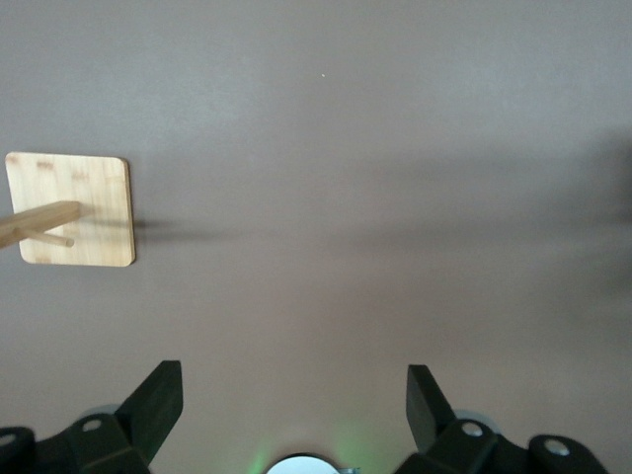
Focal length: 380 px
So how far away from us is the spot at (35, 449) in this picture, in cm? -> 10.4 centimeters.
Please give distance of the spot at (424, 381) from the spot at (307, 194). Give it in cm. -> 44.3 centimeters.
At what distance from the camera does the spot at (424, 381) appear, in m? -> 0.135 meters.
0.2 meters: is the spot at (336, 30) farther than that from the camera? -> Yes.
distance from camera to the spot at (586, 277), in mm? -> 613 millimeters.
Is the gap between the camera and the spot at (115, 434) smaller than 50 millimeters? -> No.
